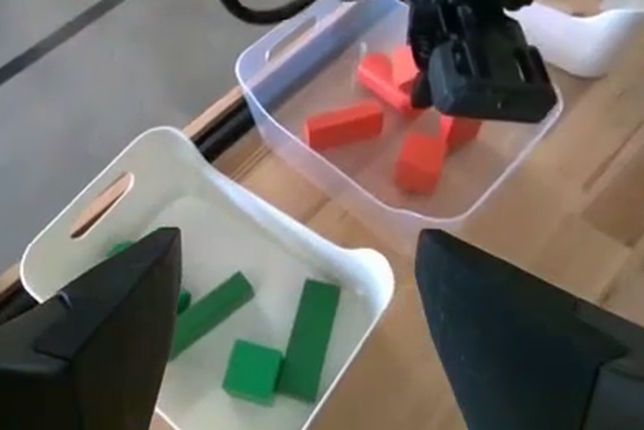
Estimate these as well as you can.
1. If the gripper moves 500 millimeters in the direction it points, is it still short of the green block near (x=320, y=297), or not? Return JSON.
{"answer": false}
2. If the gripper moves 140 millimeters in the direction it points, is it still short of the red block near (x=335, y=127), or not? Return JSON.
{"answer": true}
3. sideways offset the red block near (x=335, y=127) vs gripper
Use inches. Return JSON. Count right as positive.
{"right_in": 1.8}
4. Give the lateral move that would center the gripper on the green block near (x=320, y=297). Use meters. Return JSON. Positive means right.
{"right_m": 0.029}
